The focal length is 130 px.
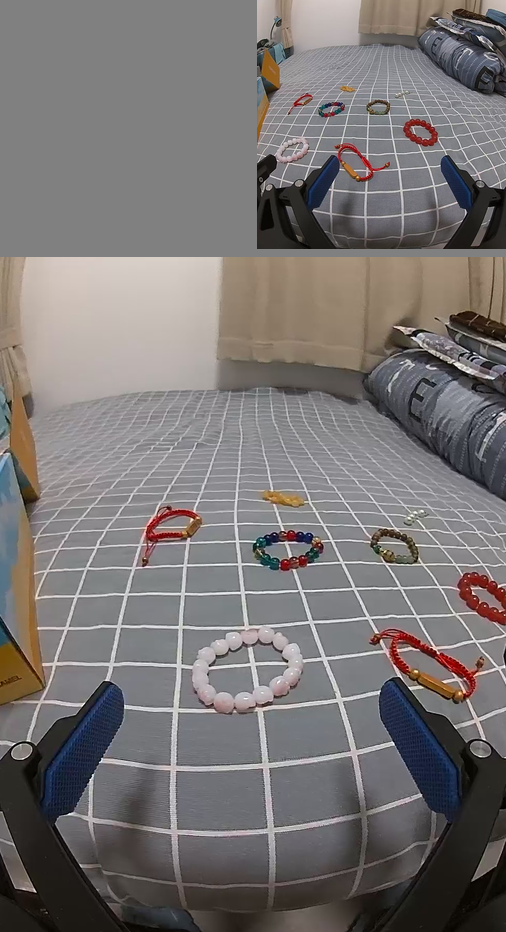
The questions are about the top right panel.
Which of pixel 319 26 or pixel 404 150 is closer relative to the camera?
pixel 404 150

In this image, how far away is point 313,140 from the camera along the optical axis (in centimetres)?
23.1

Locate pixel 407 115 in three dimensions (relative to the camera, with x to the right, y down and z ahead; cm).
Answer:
(6.2, -2.4, 30.3)

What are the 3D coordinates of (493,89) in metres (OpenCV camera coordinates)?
(0.559, -0.176, 0.428)

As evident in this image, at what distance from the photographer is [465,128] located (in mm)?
264

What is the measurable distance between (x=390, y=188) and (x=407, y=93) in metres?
0.30

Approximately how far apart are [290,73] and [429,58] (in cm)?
108.8

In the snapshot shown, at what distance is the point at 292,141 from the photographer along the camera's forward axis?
0.711ft

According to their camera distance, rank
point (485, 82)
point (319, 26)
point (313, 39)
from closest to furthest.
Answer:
point (485, 82)
point (319, 26)
point (313, 39)

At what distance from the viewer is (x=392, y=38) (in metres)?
1.03

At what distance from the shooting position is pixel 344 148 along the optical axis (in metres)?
0.21

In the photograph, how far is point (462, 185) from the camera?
0.07 m

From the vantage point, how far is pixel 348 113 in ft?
0.98

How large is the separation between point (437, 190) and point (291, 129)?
1.080 ft

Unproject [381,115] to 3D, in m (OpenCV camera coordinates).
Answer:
(0.000, -0.022, 0.300)

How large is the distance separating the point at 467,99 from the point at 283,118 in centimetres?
59.7

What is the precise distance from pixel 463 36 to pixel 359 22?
0.88 m

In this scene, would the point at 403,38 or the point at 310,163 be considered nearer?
the point at 310,163

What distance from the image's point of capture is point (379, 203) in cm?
14.4

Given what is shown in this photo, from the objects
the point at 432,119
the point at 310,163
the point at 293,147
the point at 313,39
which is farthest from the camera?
the point at 313,39

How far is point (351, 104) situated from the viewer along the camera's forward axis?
0.33 meters

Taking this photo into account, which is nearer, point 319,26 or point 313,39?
point 319,26

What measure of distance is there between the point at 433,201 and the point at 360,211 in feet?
0.33
